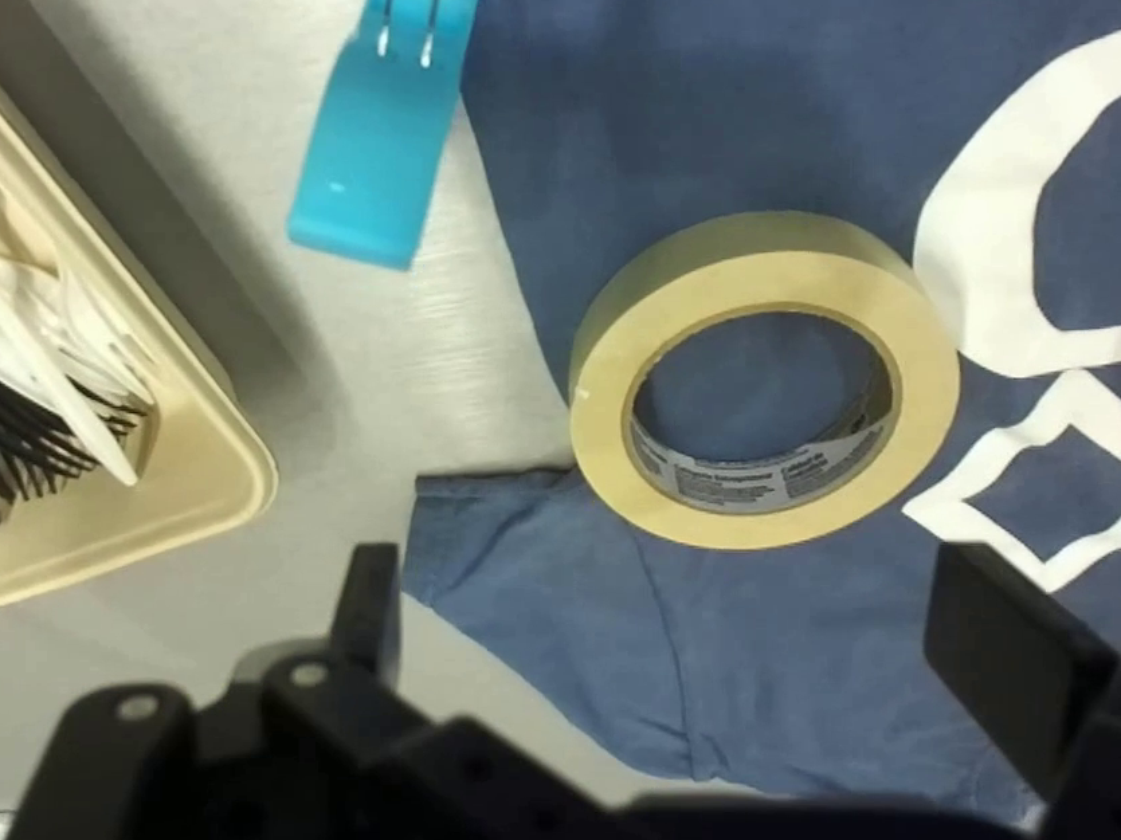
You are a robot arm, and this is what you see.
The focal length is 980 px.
The real width of the masking-tape roll at (755, 263) is roughly 112 millimetres.
By my estimate, the light blue cloth pin at (361, 203) is 166 millimetres from the camera.
The masking-tape roll at (755, 263) lies at roughly 265 millimetres from the camera.
